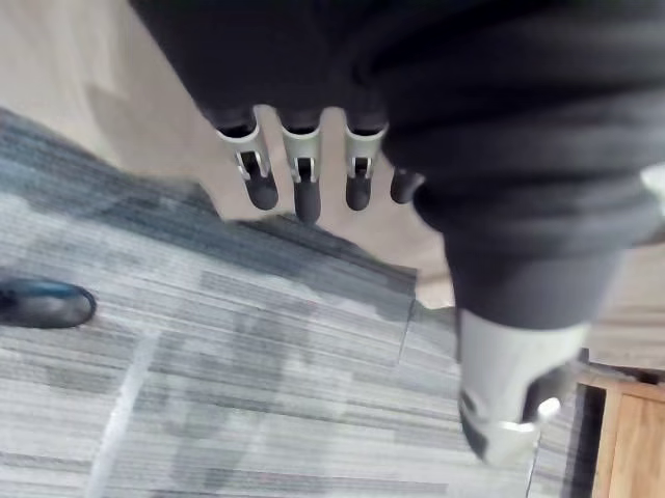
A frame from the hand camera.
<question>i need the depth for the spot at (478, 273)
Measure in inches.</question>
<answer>approx. 2.6 in</answer>
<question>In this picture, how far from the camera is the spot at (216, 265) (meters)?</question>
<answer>approx. 0.546 m</answer>
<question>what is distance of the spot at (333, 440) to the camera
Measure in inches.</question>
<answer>approx. 24.9 in</answer>
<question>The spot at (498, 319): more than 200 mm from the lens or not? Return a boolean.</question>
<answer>false</answer>
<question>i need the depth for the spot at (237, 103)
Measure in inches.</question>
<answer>approx. 2.6 in</answer>
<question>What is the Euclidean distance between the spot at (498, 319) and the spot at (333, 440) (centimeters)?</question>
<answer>approx. 66.5 cm</answer>
